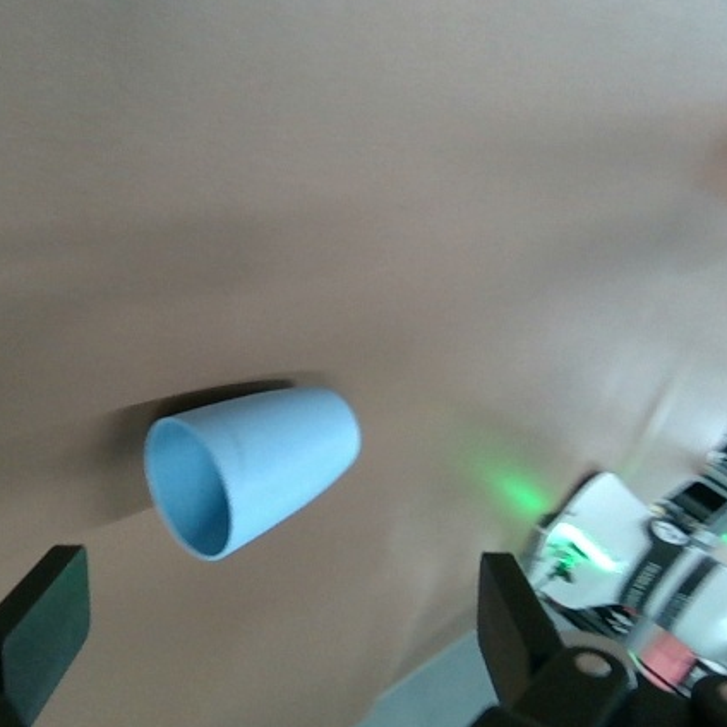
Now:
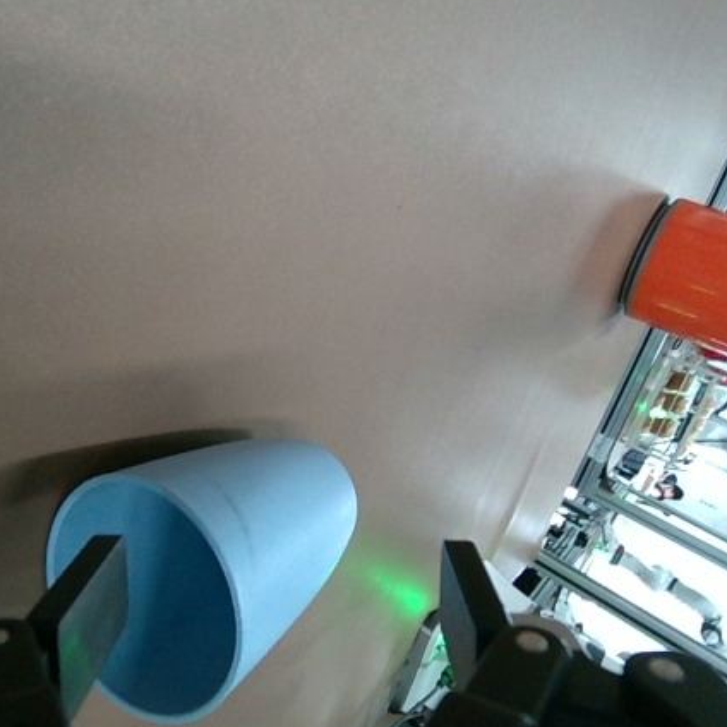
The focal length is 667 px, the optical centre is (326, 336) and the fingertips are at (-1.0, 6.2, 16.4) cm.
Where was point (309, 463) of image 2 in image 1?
[313, 409]
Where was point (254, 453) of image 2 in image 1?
[271, 402]
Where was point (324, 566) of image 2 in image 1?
[320, 480]
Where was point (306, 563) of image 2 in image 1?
[301, 474]
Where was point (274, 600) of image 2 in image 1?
[266, 497]
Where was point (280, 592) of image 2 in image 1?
[271, 493]
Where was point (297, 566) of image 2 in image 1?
[292, 476]
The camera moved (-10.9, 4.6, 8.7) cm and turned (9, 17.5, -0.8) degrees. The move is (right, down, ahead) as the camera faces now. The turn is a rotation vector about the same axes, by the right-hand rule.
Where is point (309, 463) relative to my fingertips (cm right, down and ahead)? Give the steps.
Same point in image 1: (313, 409)
Lens distortion: small
With the camera's turn undone = (313, 409) rotated by (-9, -17.5, 0.8) degrees = (95, 524)
Parallax in x = 95 - 309 = -214 px
Pixels from centre = 95 - 326 = -231 px
Depth = (focal length × move right - pixels from centre × move ahead) / parallax = (667 × (-10.9) - (-231) × 8.7) / (-214) = (-7270.3 - (-2009.7)) / (-214) = -5260.6 / (-214) = 24.6 cm
Right of the camera = (x - centre x) × depth / focal length = (309 - 326) × 24.6 / 667 = -0.6 cm
Down from the camera = (y - centre y) × depth / focal length = (463 - 336) × 24.6 / 667 = 4.7 cm
Offset = (right, down, depth) - fingertips = (-0.6, 4.7, 24.6) - (-1.0, 6.2, 16.4) = (0.4, -1.5, 8.2) cm
Between the fingers? no
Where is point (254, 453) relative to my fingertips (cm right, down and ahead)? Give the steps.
Same point in image 1: (271, 402)
Lens distortion: small
With the camera's turn undone = (271, 402) rotated by (-9, -17.5, 0.8) degrees = (46, 518)
Parallax in x = 46 - 254 = -208 px
Pixels from centre = 46 - 326 = -280 px
Depth = (focal length × move right - pixels from centre × move ahead) / parallax = (667 × (-10.9) - (-280) × 8.7) / (-208) = (-7270.3 - (-2436)) / (-208) = -4834.3 / (-208) = 23.2 cm
Right of the camera = (x - centre x) × depth / focal length = (254 - 326) × 23.2 / 667 = -2.5 cm
Down from the camera = (y - centre y) × depth / focal length = (453 - 336) × 23.2 / 667 = 4.1 cm
Offset = (right, down, depth) - fingertips = (-2.5, 4.1, 23.2) - (-1.0, 6.2, 16.4) = (-1.5, -2.1, 6.8) cm
Between the fingers? no
